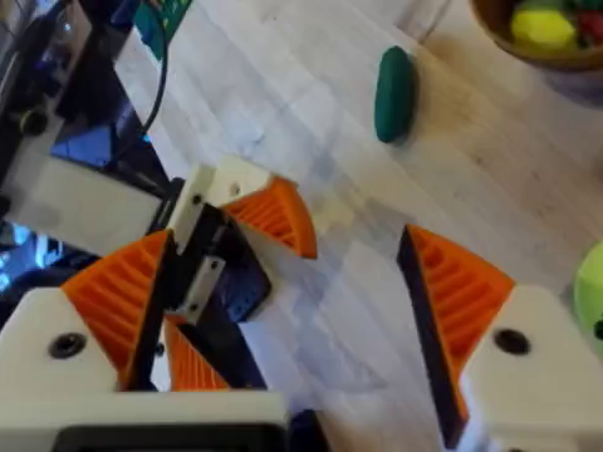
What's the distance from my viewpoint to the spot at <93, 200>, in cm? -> 32.0
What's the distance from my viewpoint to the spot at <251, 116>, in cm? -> 58.6
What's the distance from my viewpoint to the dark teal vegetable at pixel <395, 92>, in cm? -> 41.1
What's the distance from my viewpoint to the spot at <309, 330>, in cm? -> 48.0
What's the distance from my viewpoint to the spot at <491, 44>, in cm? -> 38.8
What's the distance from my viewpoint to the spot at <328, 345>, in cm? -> 46.2
